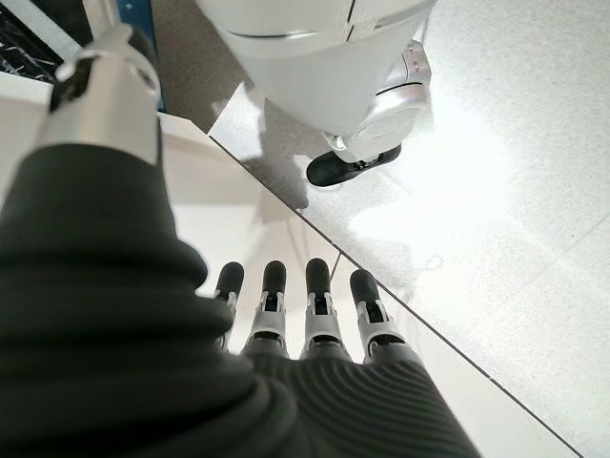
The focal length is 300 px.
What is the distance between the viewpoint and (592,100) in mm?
508

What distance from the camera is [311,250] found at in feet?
1.414

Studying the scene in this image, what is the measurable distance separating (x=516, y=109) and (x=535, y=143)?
0.069m

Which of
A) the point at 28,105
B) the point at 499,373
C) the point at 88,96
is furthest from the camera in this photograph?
the point at 499,373

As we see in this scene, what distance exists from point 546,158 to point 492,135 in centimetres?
9.7

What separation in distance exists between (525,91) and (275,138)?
442mm

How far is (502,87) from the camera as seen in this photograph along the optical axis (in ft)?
1.743

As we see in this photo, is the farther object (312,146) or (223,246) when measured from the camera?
(312,146)

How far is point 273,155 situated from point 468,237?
1.342 ft

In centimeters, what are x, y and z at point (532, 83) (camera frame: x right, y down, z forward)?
(41.9, -21.9, 52.2)

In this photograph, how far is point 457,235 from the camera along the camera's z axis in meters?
0.579

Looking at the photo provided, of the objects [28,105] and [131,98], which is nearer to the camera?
[131,98]

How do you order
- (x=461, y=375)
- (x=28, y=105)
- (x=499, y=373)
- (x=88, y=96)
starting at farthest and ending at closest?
1. (x=499, y=373)
2. (x=461, y=375)
3. (x=28, y=105)
4. (x=88, y=96)

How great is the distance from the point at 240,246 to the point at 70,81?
9.97 inches

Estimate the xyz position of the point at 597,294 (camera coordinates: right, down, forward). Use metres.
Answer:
(0.559, 0.148, 0.550)

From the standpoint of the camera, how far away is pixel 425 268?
0.599 m

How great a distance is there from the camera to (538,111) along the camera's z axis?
1.723ft

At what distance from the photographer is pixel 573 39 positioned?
0.502 metres

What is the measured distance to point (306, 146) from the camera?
0.597 meters

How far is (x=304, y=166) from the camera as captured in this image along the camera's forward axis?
60.5 cm

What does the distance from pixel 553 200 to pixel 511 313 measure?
221mm

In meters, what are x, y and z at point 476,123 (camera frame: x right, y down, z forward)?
(0.341, -0.159, 0.546)

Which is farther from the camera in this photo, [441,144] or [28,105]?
[441,144]
